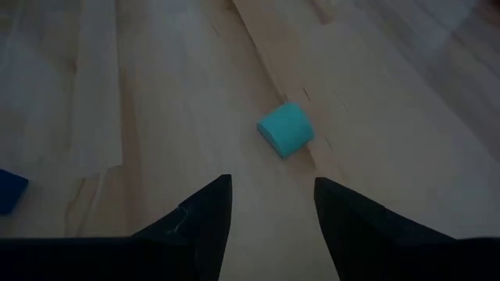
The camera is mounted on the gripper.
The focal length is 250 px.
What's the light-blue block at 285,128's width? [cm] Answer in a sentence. Width-wise, the light-blue block at 285,128 comes in at 3.3 cm.
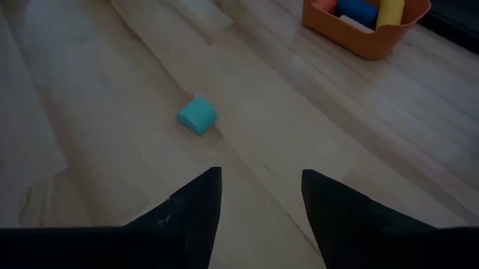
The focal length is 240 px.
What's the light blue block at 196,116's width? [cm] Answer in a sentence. Width-wise, the light blue block at 196,116 comes in at 3.5 cm.
